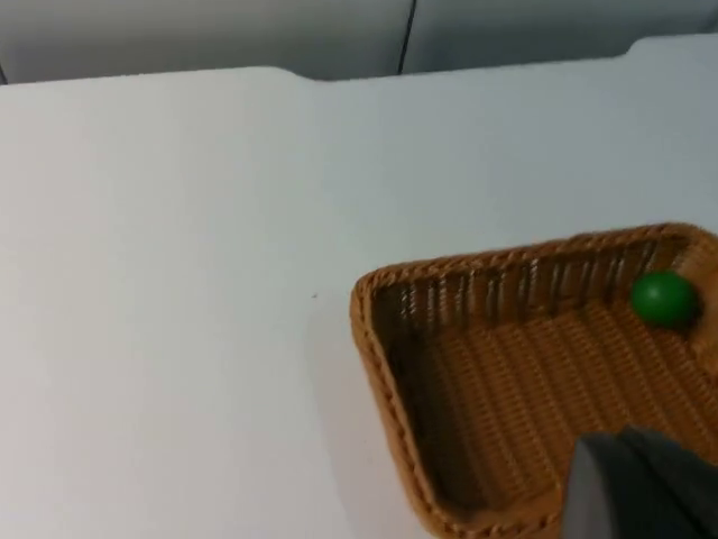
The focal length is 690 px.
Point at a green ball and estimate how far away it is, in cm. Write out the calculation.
Pixel: (664, 300)
Endpoints: (664, 272), (664, 326)
Apparent size = 326 − 272 = 54 px
True size ≈ 4.0 cm
Distance = focal length × true size ÷ apparent size = 690 × 4.0 ÷ 54 = 51.1 cm
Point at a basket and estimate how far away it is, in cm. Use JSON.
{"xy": [502, 354], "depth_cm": 50.2}
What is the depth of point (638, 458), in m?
0.104
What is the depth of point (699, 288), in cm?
51.4
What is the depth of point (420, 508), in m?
0.382
